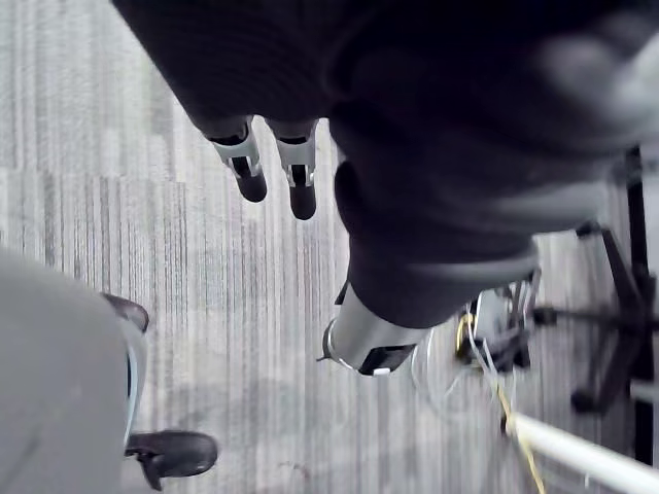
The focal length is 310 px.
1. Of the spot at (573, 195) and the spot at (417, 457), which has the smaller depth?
spot at (573, 195)
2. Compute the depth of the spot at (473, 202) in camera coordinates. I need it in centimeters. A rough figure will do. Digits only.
7
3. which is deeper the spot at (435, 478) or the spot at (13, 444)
spot at (435, 478)
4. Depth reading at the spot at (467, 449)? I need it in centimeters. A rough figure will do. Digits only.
88
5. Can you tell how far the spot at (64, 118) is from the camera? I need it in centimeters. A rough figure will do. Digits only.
48
